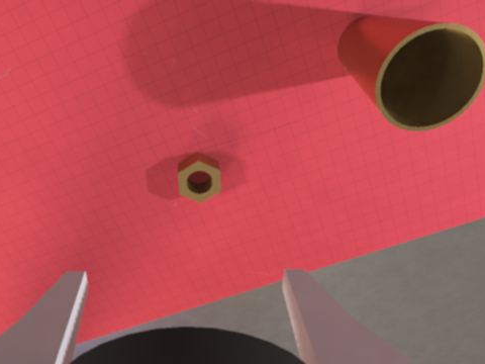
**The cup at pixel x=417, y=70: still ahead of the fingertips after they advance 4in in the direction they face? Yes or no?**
Yes.

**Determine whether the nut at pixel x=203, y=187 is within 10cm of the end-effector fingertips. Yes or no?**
No.

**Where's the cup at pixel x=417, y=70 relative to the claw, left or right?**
Right.

